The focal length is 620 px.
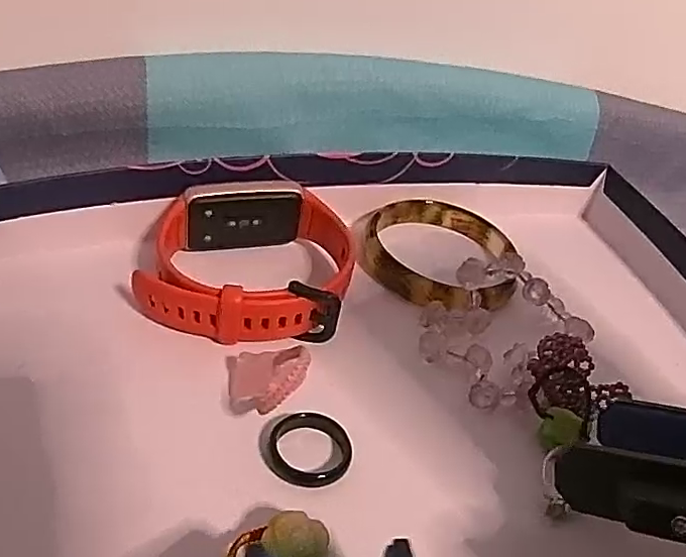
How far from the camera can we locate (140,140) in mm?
269

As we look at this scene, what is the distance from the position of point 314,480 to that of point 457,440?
0.150 feet

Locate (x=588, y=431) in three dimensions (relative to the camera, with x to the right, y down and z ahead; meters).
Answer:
(0.075, 0.044, 0.174)

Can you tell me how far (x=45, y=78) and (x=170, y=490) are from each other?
7.77 inches

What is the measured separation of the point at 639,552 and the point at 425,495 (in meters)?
0.067

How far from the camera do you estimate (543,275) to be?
0.246 meters

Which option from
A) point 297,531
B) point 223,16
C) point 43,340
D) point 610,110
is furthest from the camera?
point 610,110

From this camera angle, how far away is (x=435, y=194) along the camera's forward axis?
10.14 inches

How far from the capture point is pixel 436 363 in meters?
0.194

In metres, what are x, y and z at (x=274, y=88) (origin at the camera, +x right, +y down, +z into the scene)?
(-0.031, -0.090, 0.281)

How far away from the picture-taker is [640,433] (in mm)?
153

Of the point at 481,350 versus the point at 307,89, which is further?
the point at 307,89

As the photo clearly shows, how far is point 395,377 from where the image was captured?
186 millimetres

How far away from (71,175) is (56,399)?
0.083 meters

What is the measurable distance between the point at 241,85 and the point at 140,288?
0.429ft

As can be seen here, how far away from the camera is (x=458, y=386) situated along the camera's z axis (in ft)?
0.618

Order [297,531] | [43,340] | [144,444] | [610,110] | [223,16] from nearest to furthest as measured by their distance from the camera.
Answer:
1. [297,531]
2. [144,444]
3. [43,340]
4. [223,16]
5. [610,110]

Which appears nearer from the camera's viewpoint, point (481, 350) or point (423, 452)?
point (423, 452)

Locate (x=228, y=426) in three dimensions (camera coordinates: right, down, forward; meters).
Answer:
(-0.031, 0.039, 0.162)

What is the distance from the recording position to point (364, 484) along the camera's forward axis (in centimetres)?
15.5

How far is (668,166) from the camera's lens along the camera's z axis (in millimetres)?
385

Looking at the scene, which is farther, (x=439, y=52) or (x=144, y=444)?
(x=439, y=52)

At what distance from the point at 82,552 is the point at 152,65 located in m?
0.211
